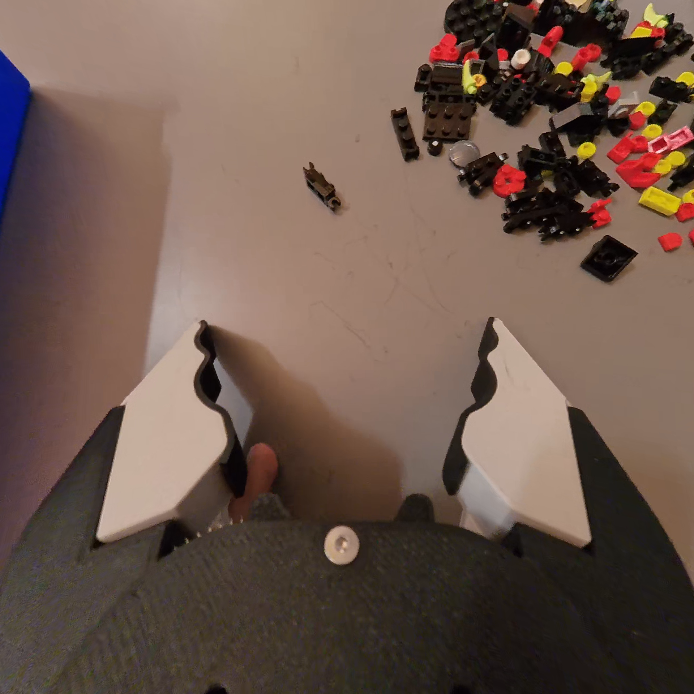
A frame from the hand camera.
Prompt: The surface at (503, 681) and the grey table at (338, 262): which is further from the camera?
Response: The grey table at (338, 262)

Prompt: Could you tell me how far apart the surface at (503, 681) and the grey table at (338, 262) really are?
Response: 14 centimeters

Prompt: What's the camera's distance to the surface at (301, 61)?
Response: 17 centimeters

